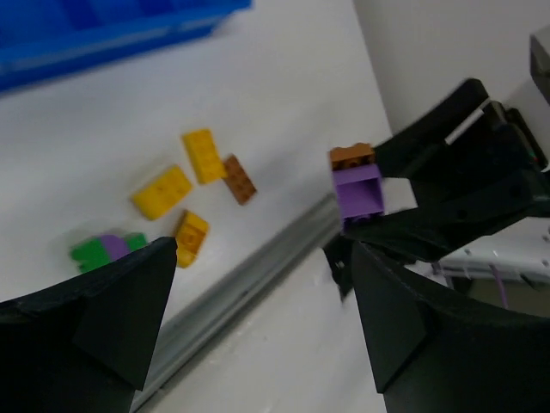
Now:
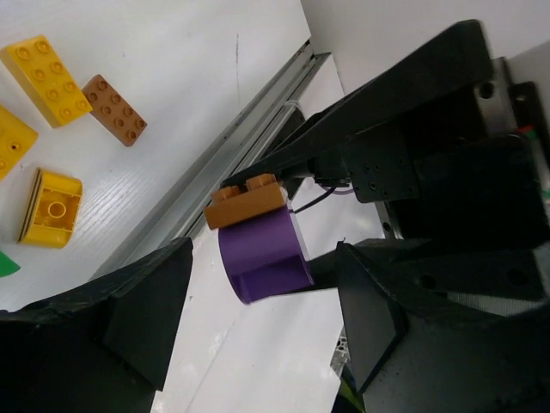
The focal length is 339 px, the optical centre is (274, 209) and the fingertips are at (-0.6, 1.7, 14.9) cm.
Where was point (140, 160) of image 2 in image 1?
[247, 217]
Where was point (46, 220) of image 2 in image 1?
[182, 244]
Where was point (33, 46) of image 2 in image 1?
[201, 133]
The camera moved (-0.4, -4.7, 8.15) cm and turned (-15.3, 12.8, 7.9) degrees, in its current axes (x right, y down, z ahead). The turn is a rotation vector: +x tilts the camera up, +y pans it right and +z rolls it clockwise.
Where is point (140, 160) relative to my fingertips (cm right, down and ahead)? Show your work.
In image 1: (247, 217)
Lens distortion: small
With the camera's turn undone = (247, 217) rotated by (15.3, -12.8, -7.9) degrees = (161, 133)
Disparity in y = 133 - 160 = -27 px
Pixels from centre = 133 - 209 = -76 px
Depth = (focal length * move down - pixels from centre * move ahead) / disparity = (339 * (-4.7) - (-76) * 8.15) / (-27) = (-1593.3 - (-619.4)) / (-27) = -973.9 / (-27) = 36.1 cm
Right of the camera ≈ -14.4 cm
Down from the camera ≈ -5.3 cm
From the fingertips = (right, down, depth) - fingertips = (-14.4, -5.3, 36.1) - (-0.6, 1.7, 14.9) = (-13.8, -7.0, 21.2) cm
Between the fingers? no
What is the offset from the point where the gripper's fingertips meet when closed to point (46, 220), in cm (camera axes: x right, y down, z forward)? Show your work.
In image 1: (182, 244)
Lens distortion: small
With the camera's turn undone = (182, 244) rotated by (15.3, -12.8, -7.9) degrees = (93, 171)
Disparity in y = 171 - 220 = -49 px
Pixels from centre = 171 - 209 = -38 px
Depth = (focal length * move down - pixels from centre * move ahead) / disparity = (339 * (-4.7) - (-38) * 8.15) / (-49) = (-1593.3 - (-309.7)) / (-49) = -1283.6 / (-49) = 26.2 cm
Right of the camera ≈ -17.9 cm
Down from the camera ≈ 0.9 cm
From the fingertips = (right, down, depth) - fingertips = (-17.9, 0.9, 26.2) - (-0.6, 1.7, 14.9) = (-17.3, -0.8, 11.3) cm
Between the fingers? no
